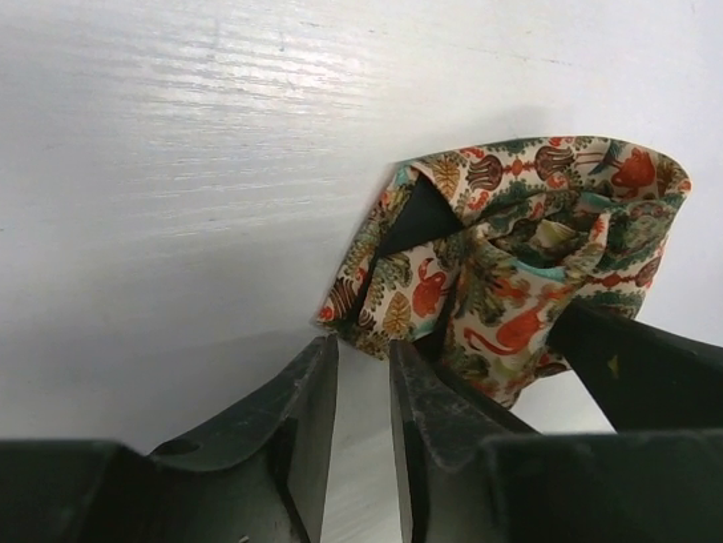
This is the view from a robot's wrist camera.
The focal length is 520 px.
Estimate the camera's range to the worktop at (153, 163).
The distance between the lens and the worktop at (153, 163) is 11.8 centimetres.
From where this photo was taken, how far away is the spot at (52, 386)?
The z-distance from the camera to the spot at (52, 386) is 11.6 centimetres.
Tell me which of the spot at (685, 379) and the spot at (476, 212) is more distant from the lens.
Seen from the camera, of the spot at (685, 379) and the spot at (476, 212) the further one is the spot at (476, 212).
Depth reading at the spot at (569, 356)?
In camera coordinates, the spot at (569, 356) has a depth of 17.1 centimetres.
For this image, determine the depth of the spot at (233, 87).
The range from the camera to the spot at (233, 87) is 12.5 centimetres.
Estimate the camera's range to the spot at (213, 140).
From where the picture was taken, the spot at (213, 140) is about 12.5 centimetres away.
What's the distance from my viewpoint to the spot at (153, 173)?
The spot at (153, 173) has a depth from the camera of 11.9 centimetres.
